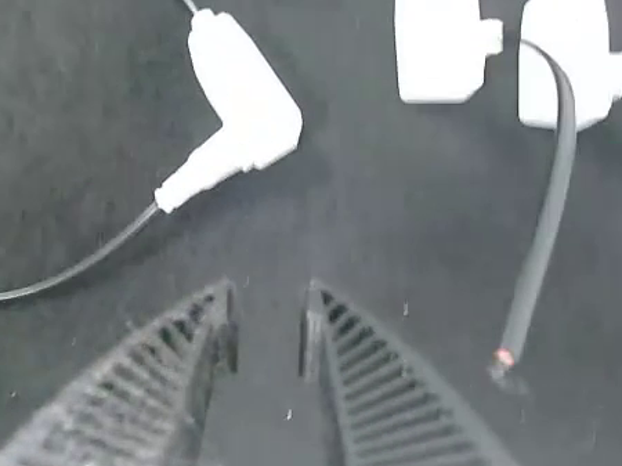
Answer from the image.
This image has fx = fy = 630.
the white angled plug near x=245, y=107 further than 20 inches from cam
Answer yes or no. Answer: No
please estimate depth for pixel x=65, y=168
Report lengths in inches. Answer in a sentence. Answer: Looking through the camera, pixel x=65, y=168 is about 9.0 inches away.
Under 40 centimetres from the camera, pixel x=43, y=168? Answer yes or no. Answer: Yes
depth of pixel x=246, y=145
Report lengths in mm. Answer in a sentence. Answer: From the lens, pixel x=246, y=145 is about 226 millimetres away.
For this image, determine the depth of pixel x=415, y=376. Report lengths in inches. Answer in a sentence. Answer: From the viewpoint of this photo, pixel x=415, y=376 is 3.9 inches away.
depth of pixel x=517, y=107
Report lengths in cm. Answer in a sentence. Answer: From where the picture was taken, pixel x=517, y=107 is about 25.3 centimetres away.
